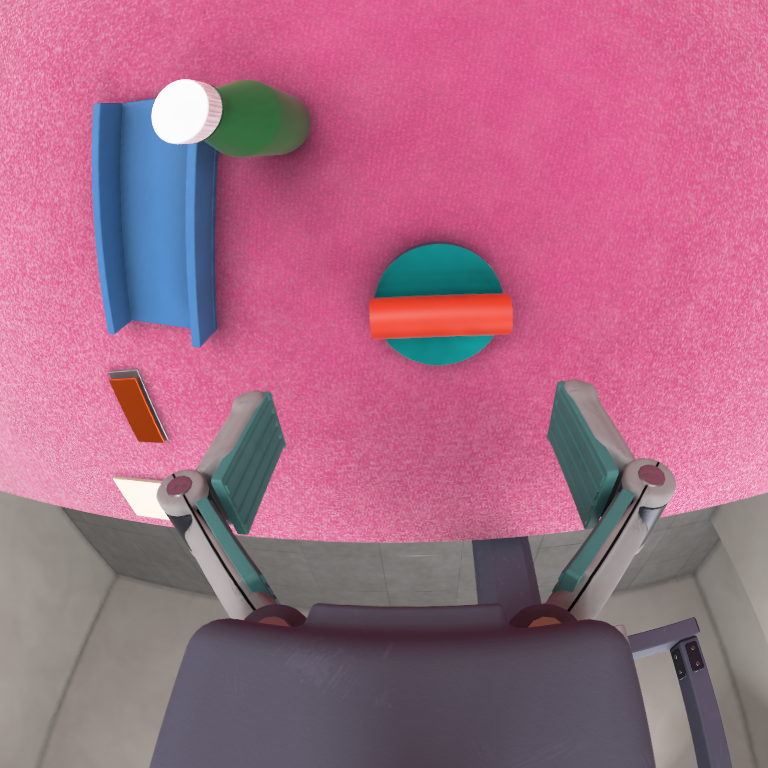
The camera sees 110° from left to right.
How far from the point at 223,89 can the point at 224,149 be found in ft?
0.139

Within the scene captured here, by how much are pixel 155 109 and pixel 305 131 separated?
0.519 feet

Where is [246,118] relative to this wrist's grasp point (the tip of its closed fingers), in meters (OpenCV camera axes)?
(-0.089, -0.162, 0.047)

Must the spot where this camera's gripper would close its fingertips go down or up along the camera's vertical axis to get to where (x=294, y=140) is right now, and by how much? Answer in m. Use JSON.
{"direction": "up", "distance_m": 0.198}

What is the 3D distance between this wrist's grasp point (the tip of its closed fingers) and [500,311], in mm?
214

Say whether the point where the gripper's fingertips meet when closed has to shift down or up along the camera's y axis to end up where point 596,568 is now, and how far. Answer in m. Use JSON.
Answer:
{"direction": "down", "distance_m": 0.027}

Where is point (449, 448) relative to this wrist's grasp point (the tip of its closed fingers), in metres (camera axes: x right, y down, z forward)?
(0.068, 0.067, 0.331)

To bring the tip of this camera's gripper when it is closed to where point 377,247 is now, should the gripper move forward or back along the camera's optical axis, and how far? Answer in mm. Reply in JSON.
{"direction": "forward", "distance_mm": 208}

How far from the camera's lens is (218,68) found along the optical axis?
0.252 m

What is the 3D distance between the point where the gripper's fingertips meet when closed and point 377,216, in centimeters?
24.9

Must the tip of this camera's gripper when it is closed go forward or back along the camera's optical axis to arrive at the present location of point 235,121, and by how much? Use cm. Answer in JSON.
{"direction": "forward", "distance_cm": 4.1}

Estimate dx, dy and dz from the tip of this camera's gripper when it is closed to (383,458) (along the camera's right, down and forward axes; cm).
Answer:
(-1.1, 8.1, 34.6)

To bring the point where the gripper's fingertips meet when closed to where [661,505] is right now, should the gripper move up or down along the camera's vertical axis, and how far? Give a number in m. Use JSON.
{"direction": "down", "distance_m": 0.019}

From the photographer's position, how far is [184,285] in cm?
36.2

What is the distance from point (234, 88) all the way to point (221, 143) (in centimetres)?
3.5

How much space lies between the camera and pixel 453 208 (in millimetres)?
320

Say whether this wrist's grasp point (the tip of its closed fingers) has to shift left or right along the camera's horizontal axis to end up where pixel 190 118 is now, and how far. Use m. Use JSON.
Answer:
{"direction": "left", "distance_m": 0.102}

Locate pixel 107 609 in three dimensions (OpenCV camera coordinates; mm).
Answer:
(-2088, 1703, 2158)

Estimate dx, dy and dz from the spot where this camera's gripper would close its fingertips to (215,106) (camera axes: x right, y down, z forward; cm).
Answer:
(-9.2, -14.4, 1.2)

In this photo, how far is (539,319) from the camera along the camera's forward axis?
1.215 ft
